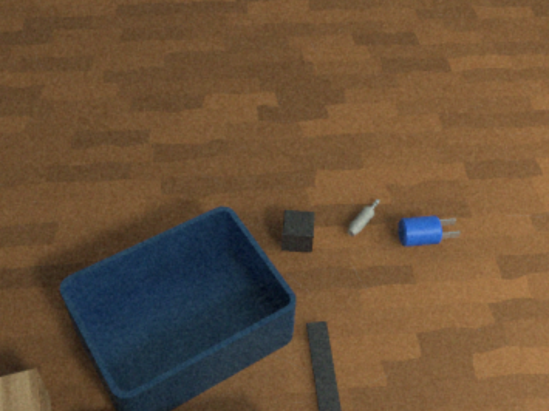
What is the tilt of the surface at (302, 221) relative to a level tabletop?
About 0 degrees
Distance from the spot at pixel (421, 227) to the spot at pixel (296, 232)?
About 0.099 m
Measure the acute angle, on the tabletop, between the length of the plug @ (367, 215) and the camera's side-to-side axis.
About 53 degrees
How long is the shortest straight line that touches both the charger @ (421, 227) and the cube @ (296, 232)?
About 0.069 m
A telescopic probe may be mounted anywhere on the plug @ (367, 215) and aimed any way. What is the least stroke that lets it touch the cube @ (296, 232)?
About 0.027 m
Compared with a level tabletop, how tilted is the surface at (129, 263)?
About 89 degrees
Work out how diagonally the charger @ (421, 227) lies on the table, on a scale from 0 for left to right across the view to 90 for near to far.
About 7 degrees
